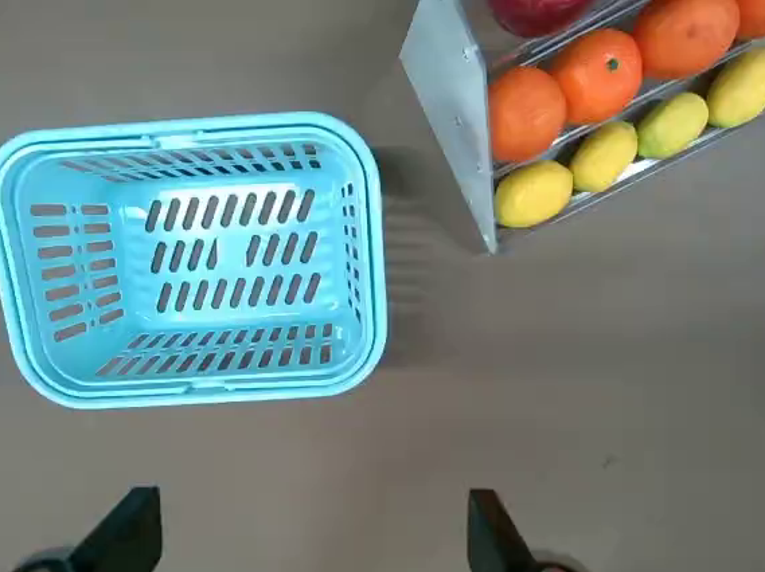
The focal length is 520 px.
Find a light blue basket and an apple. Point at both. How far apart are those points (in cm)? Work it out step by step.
Light blue basket: at (188, 261), depth: about 60.3 cm
Apple: at (518, 22), depth: about 33.9 cm
Difference in the image plane: about 31.9 cm
Depth difference = 60.3 - 33.9 = 26.4 cm
Total distance = sqrt(difference in the image plane^2 + depth difference^2) = sqrt(31.9^2 + 26.4^2) = 41.4 cm
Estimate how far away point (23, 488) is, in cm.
66.5
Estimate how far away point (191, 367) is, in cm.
49.2
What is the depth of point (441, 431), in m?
0.646
